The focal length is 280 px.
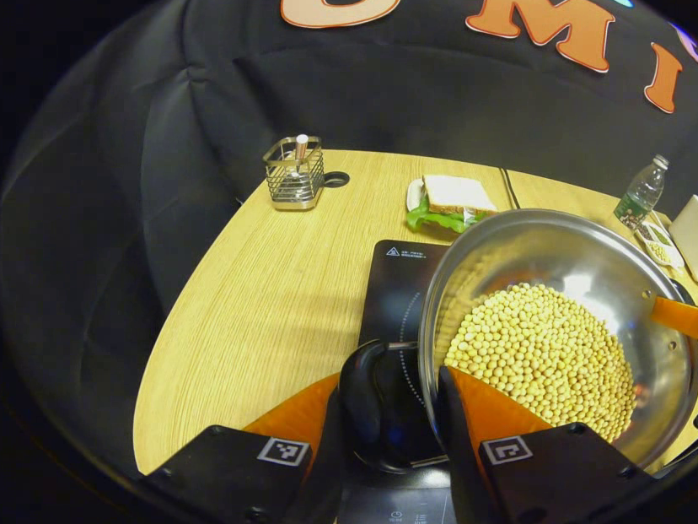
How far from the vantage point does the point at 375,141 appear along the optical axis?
62.6cm

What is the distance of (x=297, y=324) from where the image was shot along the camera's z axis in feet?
0.99

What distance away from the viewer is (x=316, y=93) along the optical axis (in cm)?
54.6

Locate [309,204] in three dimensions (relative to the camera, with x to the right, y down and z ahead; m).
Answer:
(-0.069, -0.111, 0.453)

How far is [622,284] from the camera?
16.7 cm

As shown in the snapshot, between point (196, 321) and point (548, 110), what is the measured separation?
0.74 metres

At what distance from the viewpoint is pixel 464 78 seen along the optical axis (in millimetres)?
390

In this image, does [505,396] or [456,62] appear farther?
[456,62]

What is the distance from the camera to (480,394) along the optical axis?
0.10 m

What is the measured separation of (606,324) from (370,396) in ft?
0.87

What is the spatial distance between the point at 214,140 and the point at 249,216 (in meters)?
0.38

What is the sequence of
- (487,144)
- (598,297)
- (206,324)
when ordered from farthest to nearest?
(487,144) > (206,324) > (598,297)

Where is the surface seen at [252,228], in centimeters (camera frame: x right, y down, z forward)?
(-16.7, -6.4, 44.0)

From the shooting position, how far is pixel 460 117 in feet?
1.54

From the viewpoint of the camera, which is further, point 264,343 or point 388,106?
point 388,106

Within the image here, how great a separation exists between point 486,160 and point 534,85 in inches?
9.77

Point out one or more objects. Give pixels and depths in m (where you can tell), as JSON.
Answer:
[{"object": "pot", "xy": [558, 330], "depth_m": 0.187}, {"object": "induction cooktop", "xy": [394, 288]}]

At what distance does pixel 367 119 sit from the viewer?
1.903 ft
